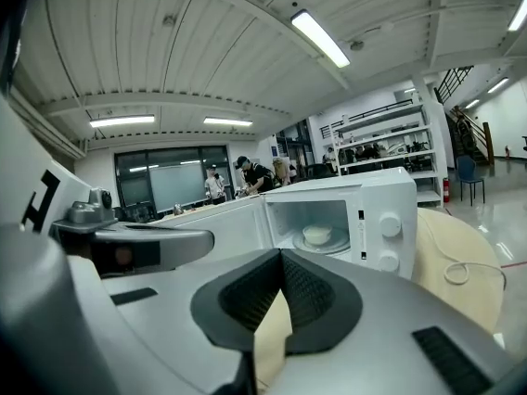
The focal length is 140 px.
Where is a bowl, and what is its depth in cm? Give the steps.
Pixel: (316, 235)
Endpoints: (303, 235), (330, 235)
Apparent size = 330 - 303 = 27 px
Real size ~ 8.9 cm
Depth = focal length * real size / apparent size = 140 * 8.9 / 27 = 46.1 cm
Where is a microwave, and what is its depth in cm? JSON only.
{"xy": [368, 211], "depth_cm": 23.7}
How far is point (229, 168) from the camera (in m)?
4.554
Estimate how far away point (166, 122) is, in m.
2.696
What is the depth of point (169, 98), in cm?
183.7
